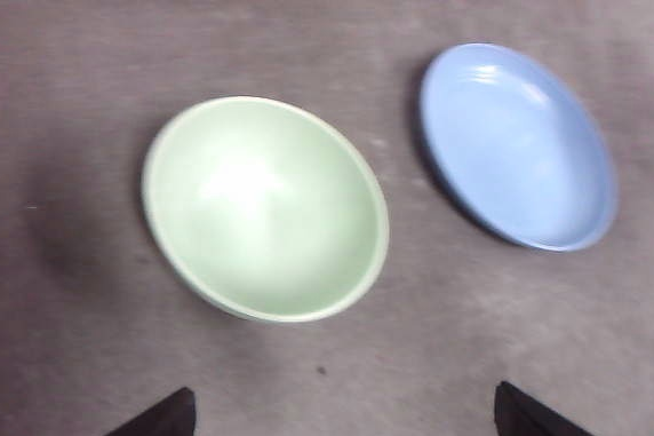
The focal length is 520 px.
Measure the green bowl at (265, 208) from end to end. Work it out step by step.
True size ~ 14.1 cm
Endpoints: (144, 209), (385, 209)
Apparent size = 385 - 144 = 241 px
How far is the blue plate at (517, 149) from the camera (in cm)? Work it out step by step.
True size ~ 20.5 cm
Endpoints: (432, 64), (601, 234)
Apparent size = sqrt((601 - 432)**2 + (234 - 64)**2) = 240 px
Distance = focal length * true size / apparent size = 520 * 20.5 / 240 = 44.4 cm
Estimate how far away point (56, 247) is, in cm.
28.7
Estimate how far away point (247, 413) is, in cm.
29.9
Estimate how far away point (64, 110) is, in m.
0.315
